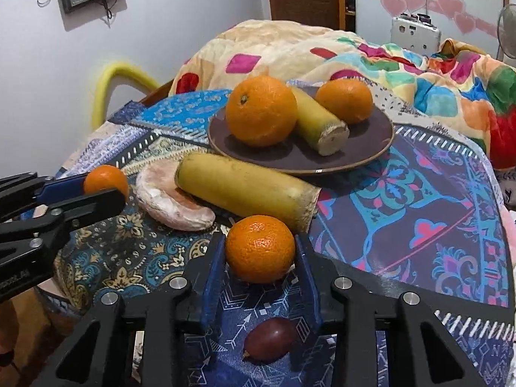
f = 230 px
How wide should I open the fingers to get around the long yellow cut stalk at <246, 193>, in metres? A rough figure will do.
about 0.04 m
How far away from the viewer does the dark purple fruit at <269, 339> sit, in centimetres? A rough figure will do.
about 9 cm
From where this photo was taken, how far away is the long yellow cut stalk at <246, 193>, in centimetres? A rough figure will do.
about 14 cm
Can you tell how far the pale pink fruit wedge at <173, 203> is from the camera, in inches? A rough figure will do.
about 6 in
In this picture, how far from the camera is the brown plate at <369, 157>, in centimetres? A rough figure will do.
about 17 cm
